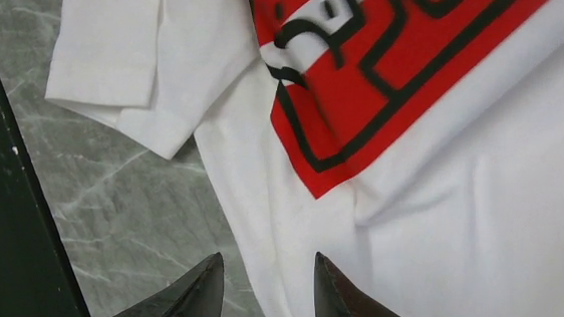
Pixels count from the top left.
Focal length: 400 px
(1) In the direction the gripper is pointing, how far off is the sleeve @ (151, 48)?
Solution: 16.1 cm
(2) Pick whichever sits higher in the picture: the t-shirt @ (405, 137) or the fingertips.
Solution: The t-shirt @ (405, 137)
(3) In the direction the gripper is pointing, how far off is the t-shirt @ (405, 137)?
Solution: 8.1 cm
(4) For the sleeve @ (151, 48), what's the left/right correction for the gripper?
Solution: 7.9 cm to the left
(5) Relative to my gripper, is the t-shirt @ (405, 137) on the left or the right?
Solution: Right
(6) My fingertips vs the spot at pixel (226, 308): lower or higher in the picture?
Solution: Higher
